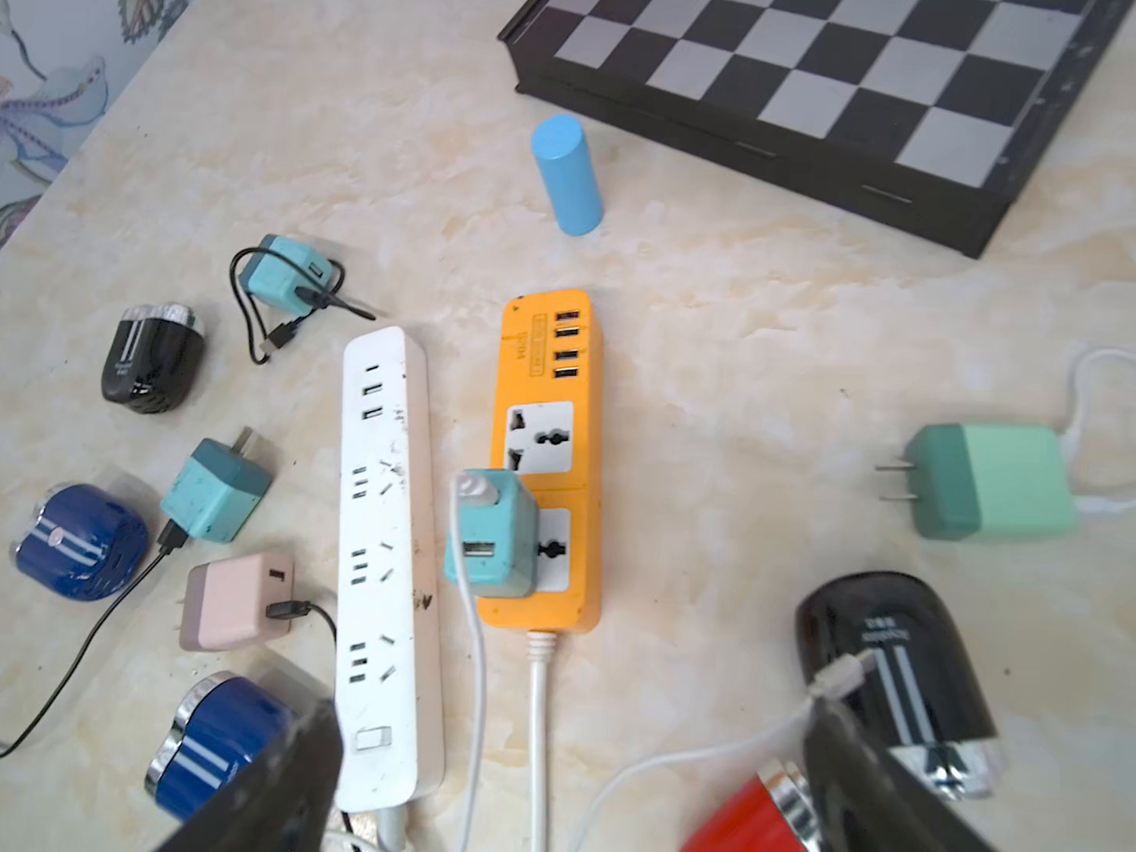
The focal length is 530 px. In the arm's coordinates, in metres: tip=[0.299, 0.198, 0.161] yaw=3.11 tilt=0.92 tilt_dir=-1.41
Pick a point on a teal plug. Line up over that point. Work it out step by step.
Teal plug: at (497, 521)
Going straight down, the gripper lands at: (657, 715)
Error right in the picture ≈ -0.047 m
Error up in the picture ≈ 0.062 m
Picture right, in the arm's axes = (cos(yaw), sin(yaw)) = (cos(3.11), sin(3.11)) = (-1.000, 0.032)
Picture up, in the arm's axes = (-sin(yaw), cos(yaw)) = (-0.032, -1.000)
Move = error right × picture right + error up × picture up = -0.047 × (-1.000, 0.032) + 0.062 × (-0.032, -1.000) = (0.045, -0.064) m
Target = tip + move = (0.299, 0.198) + (0.045, -0.064) = (0.344, 0.134) m
Length of the move = √(0.045² + (-0.064)²) = 0.078 m
Already lined up (within 0.02 m)? 0.078 ≥ 0.02, so no
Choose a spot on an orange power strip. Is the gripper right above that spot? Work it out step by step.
Orange power strip: at (549, 393)
Going straight down, the gripper lands at: (657, 715)
Error right in the picture ≈ -0.041 m
Error up in the picture ≈ 0.135 m
Picture right, in the arm's axes = (cos(yaw), sin(yaw)) = (cos(3.11), sin(3.11)) = (-1.000, 0.032)
Picture up, in the arm's axes = (-sin(yaw), cos(yaw)) = (-0.032, -1.000)
Move = error right × picture right + error up × picture up = -0.041 × (-1.000, 0.032) + 0.135 × (-0.032, -1.000) = (0.037, -0.136) m
Target = tip + move = (0.299, 0.198) + (0.037, -0.136) = (0.336, 0.062) m
Length of the move = √(0.037² + (-0.136)²) = 0.141 m
Lined up (within 0.02 m)? 0.141 ≥ 0.02, so no
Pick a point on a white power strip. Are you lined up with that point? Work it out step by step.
White power strip: at (387, 573)
Going straight down, the gripper lands at: (657, 715)
Error right in the picture ≈ -0.125 m
Error up in the picture ≈ 0.058 m
Picture right, in the arm's axes = (cos(yaw), sin(yaw)) = (cos(3.11), sin(3.11)) = (-1.000, 0.032)
Picture up, in the arm's axes = (-sin(yaw), cos(yaw)) = (-0.032, -1.000)
Move = error right × picture right + error up × picture up = -0.125 × (-1.000, 0.032) + 0.058 × (-0.032, -1.000) = (0.123, -0.062) m
Target = tip + move = (0.299, 0.198) + (0.123, -0.062) = (0.422, 0.136) m
Length of the move = √(0.123² + (-0.062)²) = 0.138 m
Lined up (within 0.02 m)? 0.138 ≥ 0.02, so no
